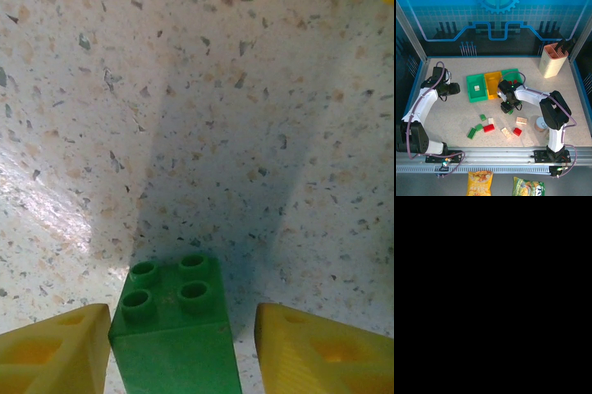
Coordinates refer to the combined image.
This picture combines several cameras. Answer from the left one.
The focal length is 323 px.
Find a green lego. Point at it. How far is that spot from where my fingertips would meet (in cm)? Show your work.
Where the fingertips would meet: pixel (182, 319), depth ~ 9.3 cm
Green lego: pixel (172, 329), depth ~ 8.0 cm
Ahead = object depth - fingertip depth = 8.0 - 9.3 = -1.3 cm
Right of the fingertips ~ -0.3 cm
Down from the fingertips ~ -0.2 cm
Distance = sqrt(ahead**2 + right**2 + down**2) = sqrt((-1.3)**2 + (-0.3)**2 + (-0.2)**2) = 1.3 cm
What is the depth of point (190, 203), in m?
0.103
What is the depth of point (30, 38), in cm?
8.9
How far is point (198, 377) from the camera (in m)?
0.085
